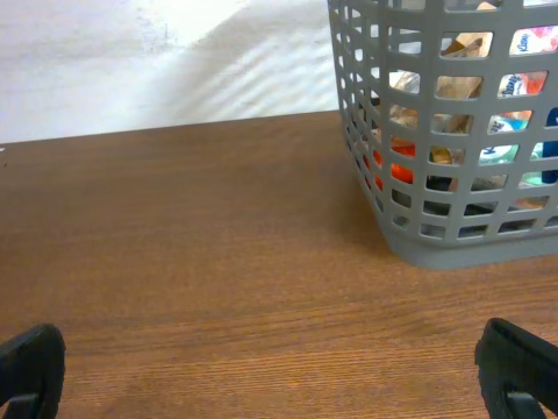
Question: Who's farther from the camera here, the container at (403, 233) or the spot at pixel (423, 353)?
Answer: the container at (403, 233)

